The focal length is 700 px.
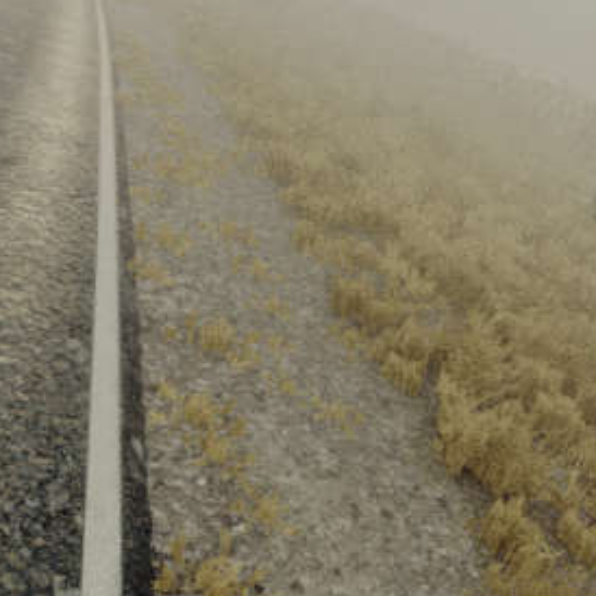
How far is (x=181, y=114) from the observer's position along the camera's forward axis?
11.2m

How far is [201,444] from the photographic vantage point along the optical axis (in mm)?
4413

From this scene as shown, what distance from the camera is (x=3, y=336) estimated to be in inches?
178

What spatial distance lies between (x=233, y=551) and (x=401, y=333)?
106 inches

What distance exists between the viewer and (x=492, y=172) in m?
13.5

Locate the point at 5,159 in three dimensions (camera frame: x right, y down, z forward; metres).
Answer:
(-2.88, -1.40, 6.96)

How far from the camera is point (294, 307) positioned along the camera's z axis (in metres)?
6.36

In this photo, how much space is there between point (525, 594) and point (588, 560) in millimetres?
1243

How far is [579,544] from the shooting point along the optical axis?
4.46m

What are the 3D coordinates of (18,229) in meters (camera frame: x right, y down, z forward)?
(-2.26, -0.59, 5.79)

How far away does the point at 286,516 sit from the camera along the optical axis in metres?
4.12

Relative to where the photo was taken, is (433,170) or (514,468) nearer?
(514,468)

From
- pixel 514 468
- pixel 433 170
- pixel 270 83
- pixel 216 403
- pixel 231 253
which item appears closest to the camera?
pixel 514 468

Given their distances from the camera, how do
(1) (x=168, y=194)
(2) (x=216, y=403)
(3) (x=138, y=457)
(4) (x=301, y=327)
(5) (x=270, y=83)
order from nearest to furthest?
(3) (x=138, y=457), (2) (x=216, y=403), (4) (x=301, y=327), (1) (x=168, y=194), (5) (x=270, y=83)

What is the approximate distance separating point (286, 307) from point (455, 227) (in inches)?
178

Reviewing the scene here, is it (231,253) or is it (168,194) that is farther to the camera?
(168,194)

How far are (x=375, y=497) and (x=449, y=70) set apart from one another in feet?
80.3

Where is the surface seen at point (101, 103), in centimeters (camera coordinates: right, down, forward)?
(-281, -284, 990)

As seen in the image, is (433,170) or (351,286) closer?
(351,286)

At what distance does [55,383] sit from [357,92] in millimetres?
14687

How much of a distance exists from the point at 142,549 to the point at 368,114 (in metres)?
14.0

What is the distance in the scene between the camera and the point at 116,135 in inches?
349

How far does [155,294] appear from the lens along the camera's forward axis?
579cm
